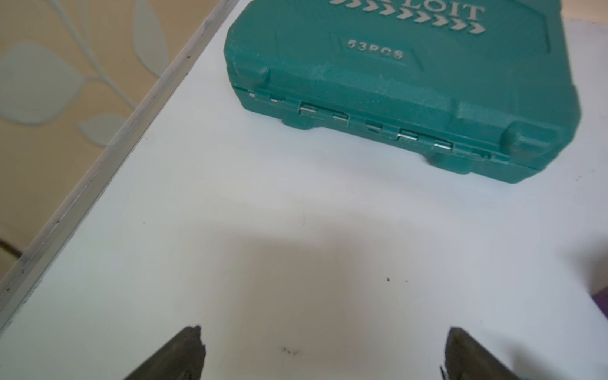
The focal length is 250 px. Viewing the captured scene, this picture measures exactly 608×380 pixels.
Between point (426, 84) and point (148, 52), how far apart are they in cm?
29.5

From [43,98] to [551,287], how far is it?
0.389 metres

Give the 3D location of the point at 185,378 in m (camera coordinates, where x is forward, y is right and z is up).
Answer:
(0.086, -0.040, -0.060)

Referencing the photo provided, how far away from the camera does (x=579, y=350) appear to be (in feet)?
0.419

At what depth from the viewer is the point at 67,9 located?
0.713ft

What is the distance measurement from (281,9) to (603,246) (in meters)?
0.280

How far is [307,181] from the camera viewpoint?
7.52 inches

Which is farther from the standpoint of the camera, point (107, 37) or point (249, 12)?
point (107, 37)

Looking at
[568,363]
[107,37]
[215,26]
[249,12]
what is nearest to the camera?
[568,363]

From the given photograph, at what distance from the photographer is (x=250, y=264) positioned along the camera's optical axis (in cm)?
16.5

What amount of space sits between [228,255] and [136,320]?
0.061 m

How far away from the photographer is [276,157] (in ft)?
0.666

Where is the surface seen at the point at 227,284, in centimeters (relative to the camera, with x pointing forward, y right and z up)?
(16.1, -4.8, -5.7)

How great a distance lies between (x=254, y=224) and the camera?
178mm

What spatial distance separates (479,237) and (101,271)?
254 mm

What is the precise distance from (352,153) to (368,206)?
0.045m

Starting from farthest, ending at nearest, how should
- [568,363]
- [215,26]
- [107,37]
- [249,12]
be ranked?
1. [215,26]
2. [107,37]
3. [249,12]
4. [568,363]

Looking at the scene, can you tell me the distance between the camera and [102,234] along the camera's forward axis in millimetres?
183

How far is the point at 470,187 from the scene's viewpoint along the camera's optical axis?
0.588 ft

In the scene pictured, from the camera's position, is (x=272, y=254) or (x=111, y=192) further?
(x=111, y=192)

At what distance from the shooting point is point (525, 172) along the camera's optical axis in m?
0.158

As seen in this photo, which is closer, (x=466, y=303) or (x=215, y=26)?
(x=466, y=303)

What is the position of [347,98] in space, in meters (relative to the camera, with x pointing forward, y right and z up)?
(0.169, 0.030, 0.058)
